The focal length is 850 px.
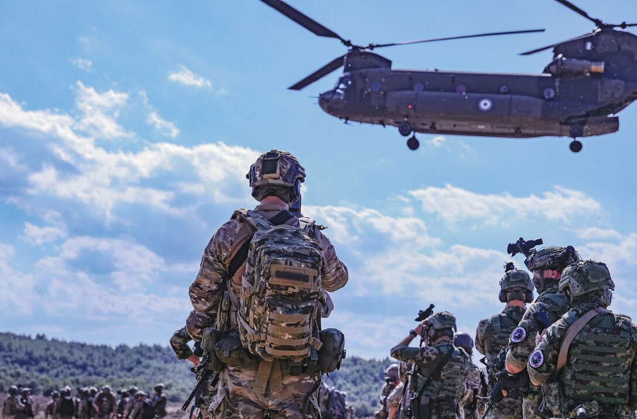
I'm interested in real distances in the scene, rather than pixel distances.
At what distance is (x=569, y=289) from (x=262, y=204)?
2664 millimetres

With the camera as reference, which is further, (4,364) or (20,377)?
(4,364)

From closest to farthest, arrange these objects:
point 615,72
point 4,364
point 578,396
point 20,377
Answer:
point 578,396
point 615,72
point 20,377
point 4,364

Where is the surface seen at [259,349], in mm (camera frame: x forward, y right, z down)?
(5242, -363, 862)

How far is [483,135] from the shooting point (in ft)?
105

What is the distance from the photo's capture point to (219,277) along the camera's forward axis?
5.68m

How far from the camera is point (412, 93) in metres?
31.2

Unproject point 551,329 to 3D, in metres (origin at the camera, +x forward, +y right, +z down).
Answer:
(6.61, 1.81, 0.94)

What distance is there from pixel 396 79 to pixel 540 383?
25931 mm

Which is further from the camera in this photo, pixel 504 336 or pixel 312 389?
pixel 504 336

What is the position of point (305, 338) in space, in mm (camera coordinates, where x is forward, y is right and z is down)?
(5250, -81, 798)

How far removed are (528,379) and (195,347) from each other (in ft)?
10.0

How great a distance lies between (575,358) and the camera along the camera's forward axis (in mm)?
6449

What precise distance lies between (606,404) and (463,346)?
5131 mm

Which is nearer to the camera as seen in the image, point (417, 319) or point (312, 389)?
point (312, 389)

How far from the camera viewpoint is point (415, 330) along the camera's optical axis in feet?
33.1

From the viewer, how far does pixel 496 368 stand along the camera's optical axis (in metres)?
9.12

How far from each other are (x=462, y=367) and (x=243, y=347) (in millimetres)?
4870

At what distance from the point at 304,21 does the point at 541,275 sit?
23538 mm

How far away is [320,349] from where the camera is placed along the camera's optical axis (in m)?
5.54

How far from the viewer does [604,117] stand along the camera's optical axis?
104 feet

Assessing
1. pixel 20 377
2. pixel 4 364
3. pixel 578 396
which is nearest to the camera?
pixel 578 396

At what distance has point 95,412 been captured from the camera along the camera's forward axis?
28.2 m
